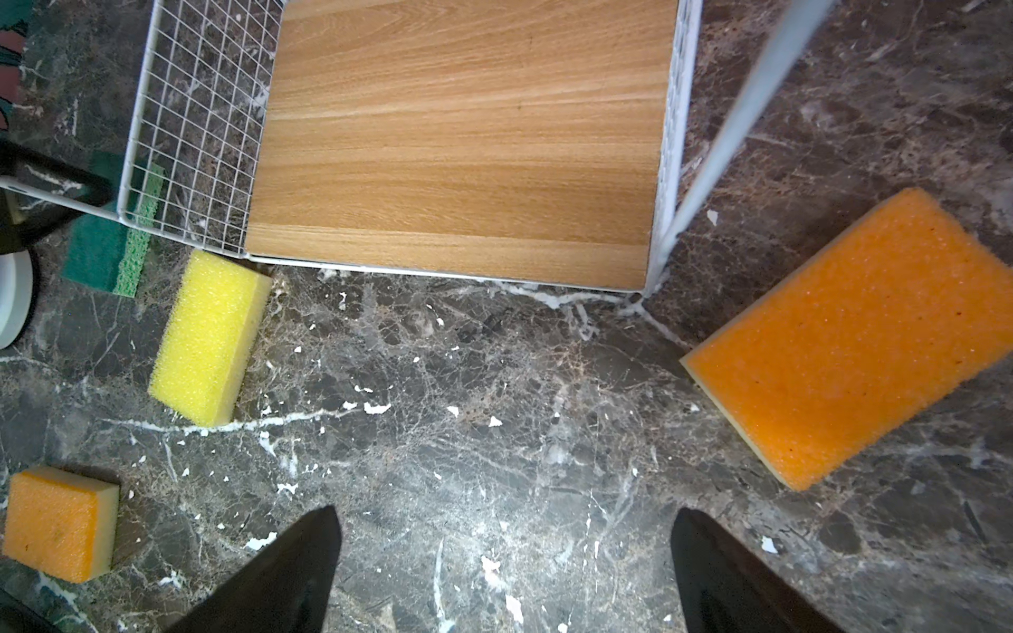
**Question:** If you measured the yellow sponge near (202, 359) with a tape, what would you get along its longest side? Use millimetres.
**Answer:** 115 millimetres.

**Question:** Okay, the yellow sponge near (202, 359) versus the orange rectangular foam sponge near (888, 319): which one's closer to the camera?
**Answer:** The orange rectangular foam sponge.

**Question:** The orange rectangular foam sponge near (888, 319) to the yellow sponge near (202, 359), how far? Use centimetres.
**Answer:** 41.1 centimetres.

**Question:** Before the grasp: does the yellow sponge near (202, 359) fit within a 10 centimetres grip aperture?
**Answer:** Yes.

